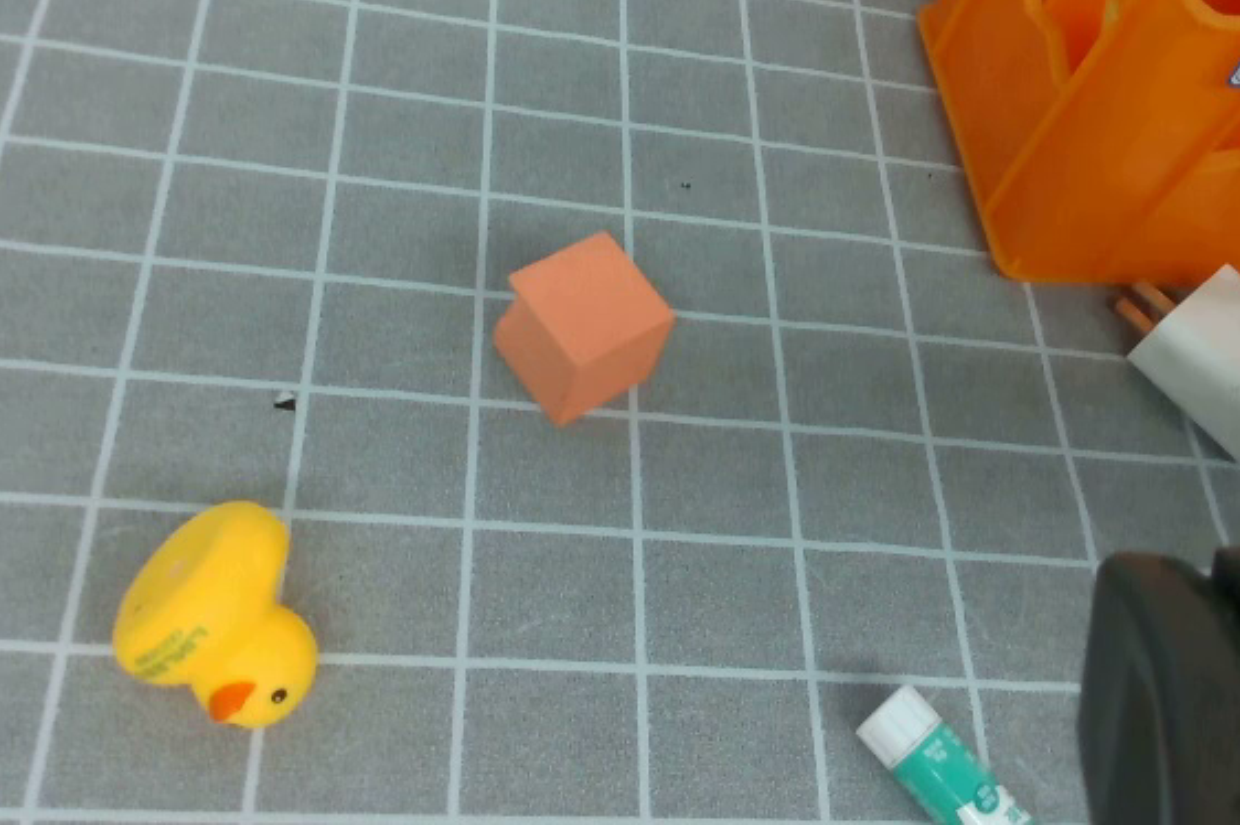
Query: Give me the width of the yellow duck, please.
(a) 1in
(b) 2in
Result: (b) 2in
